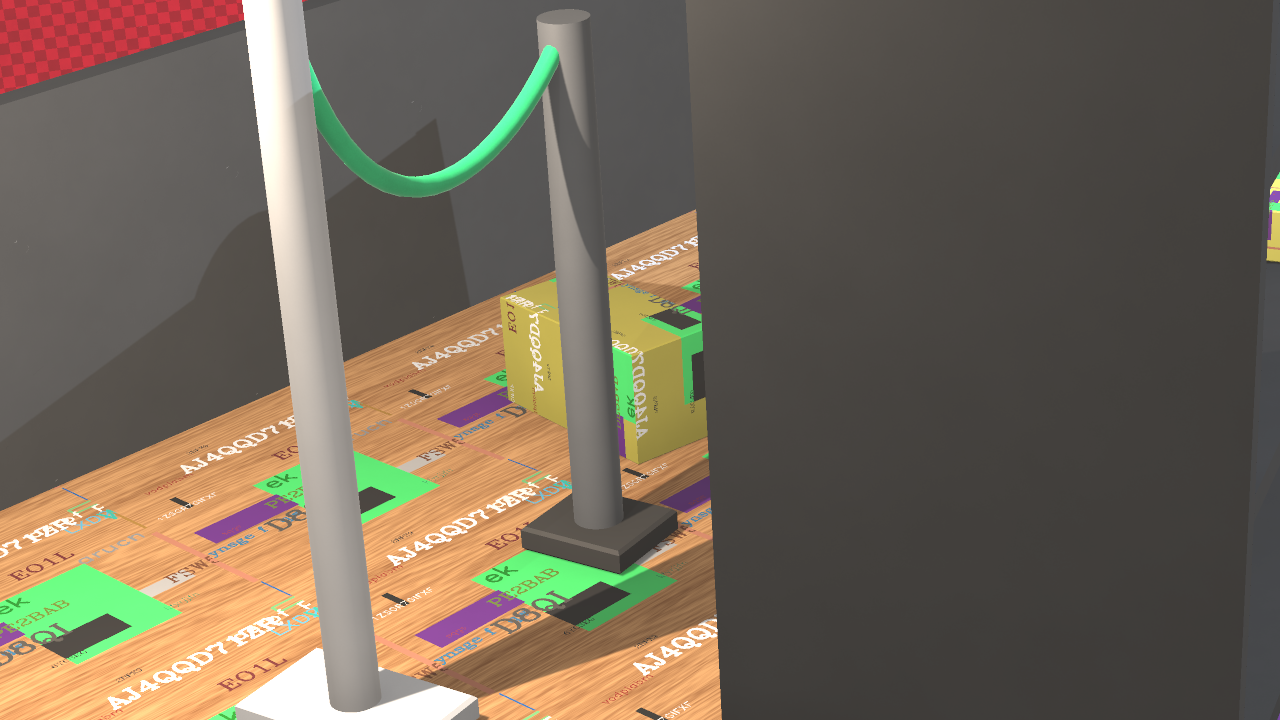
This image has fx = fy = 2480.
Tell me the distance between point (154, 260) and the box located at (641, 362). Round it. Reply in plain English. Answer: The distance of point (154, 260) from the box located at (641, 362) is about 1 ft.
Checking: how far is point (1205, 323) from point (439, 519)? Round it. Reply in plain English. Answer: Point (1205, 323) and point (439, 519) are 2 ft apart.
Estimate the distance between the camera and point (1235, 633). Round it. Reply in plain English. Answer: Point (1235, 633) is at a depth of 4 ft.
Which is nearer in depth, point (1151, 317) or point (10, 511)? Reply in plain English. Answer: Looking at point (1151, 317) and point (10, 511), the camera sits closer to point (1151, 317).
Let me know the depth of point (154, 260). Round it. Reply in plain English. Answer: The estimated depth of point (154, 260) from the camera is 5 ft.
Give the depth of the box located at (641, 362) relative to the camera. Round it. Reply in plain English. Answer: From the look of it, the box located at (641, 362) is 5 ft from the camera.
